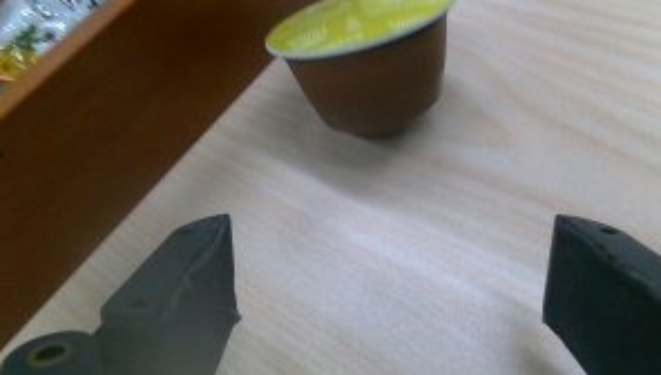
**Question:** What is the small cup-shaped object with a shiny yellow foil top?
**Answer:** A coffee capsule

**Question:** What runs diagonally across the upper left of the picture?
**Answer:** It is the reddish-brown side of what looks like a wooden box or tray.

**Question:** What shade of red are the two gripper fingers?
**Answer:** They aren't red; they're dark grey or black.

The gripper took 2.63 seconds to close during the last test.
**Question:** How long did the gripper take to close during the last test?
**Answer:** 2.63 seconds

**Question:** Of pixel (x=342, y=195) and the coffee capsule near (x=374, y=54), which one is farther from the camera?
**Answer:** pixel (x=342, y=195)

